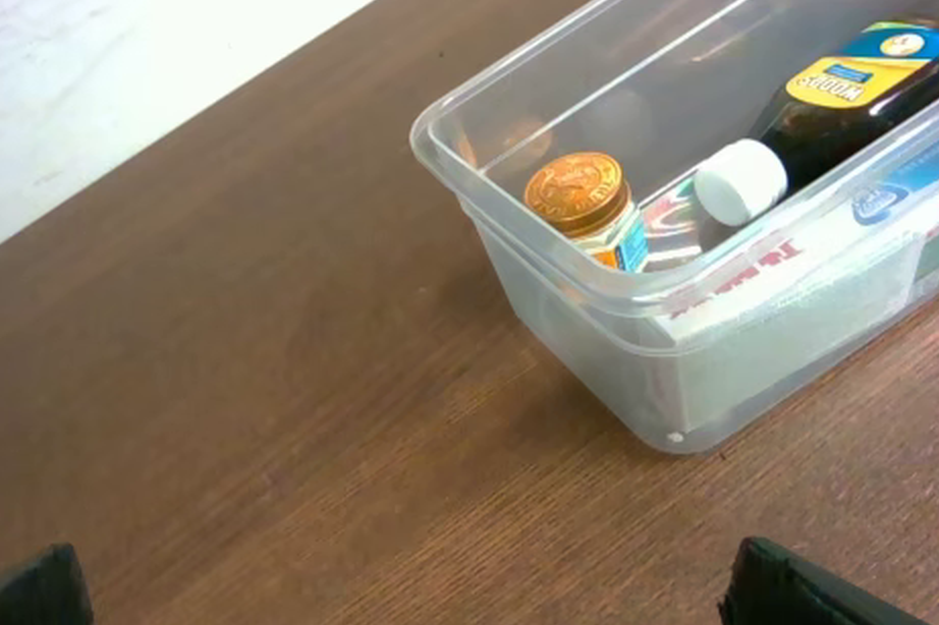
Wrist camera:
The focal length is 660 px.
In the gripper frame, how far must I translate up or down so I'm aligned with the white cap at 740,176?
Up: 17 mm.

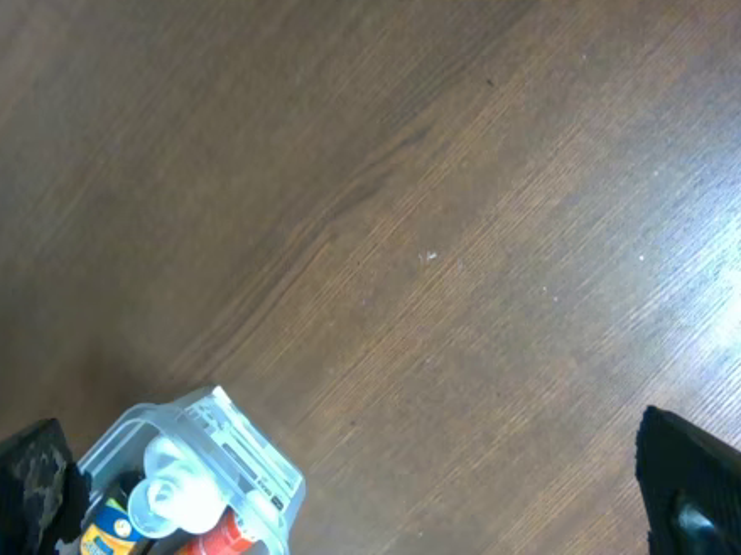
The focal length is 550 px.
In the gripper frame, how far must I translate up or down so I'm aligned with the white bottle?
Down: 221 mm.

